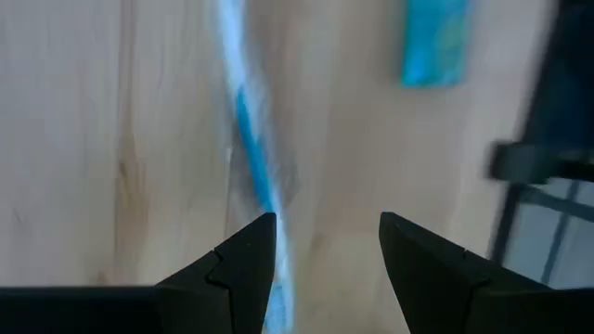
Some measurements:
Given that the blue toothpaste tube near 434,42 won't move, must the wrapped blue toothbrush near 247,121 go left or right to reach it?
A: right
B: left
A: right
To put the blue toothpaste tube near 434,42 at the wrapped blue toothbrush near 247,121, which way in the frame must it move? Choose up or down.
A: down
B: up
A: down
